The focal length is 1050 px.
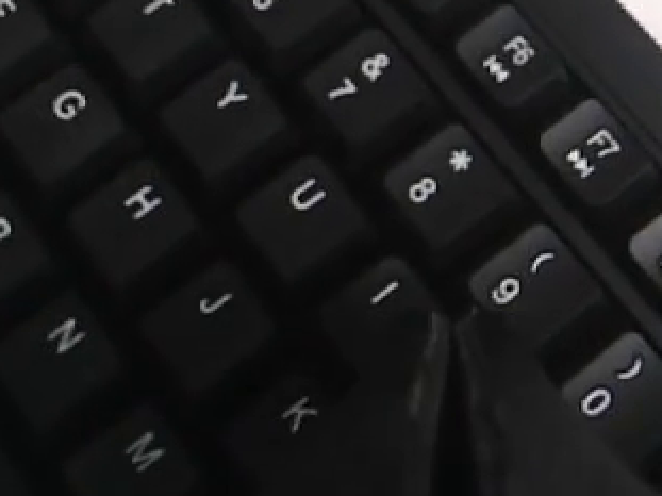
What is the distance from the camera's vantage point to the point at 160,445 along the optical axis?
0.485 ft

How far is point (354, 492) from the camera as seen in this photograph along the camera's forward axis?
3.10 inches

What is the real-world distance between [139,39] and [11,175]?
0.03 m

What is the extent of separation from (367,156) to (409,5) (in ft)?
0.08

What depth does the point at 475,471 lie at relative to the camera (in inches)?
3.51

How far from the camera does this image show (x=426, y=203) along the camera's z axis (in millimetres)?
149

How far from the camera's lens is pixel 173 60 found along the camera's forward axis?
15.8 cm

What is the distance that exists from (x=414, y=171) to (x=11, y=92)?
61mm

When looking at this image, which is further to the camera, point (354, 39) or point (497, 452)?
point (354, 39)

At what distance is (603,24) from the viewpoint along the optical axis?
0.15 meters

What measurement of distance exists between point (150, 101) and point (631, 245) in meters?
0.07

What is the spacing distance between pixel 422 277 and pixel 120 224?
44mm

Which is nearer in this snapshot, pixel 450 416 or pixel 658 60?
pixel 450 416

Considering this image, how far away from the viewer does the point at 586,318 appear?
0.472 feet

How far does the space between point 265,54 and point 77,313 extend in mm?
46

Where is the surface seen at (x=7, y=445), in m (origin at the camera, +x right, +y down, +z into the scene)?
(-0.043, 0.026, 0.151)

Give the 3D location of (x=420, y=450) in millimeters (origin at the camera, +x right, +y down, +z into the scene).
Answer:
(7, 16, 86)

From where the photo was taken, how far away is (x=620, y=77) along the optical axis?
150 millimetres

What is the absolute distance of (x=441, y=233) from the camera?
14.8 centimetres

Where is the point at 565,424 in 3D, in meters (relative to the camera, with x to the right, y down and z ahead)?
(0.020, 0.015, 0.090)

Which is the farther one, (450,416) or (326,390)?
(326,390)
